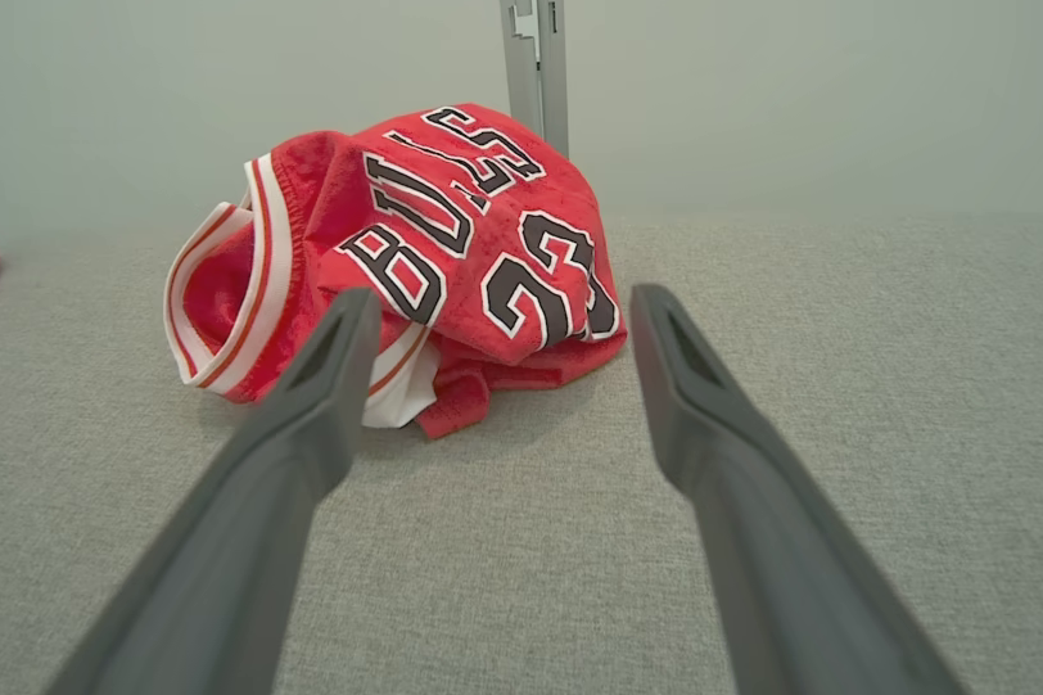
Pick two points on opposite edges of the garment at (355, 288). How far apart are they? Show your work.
True size ≈ 22.5 cm
Opposite edges: (166, 331), (603, 233)
Apparent size = sqrt((603 - 166)^2 + (331 - 233)^2) = 448 px
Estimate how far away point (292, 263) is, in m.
0.30
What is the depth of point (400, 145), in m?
0.30
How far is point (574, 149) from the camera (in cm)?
81.4
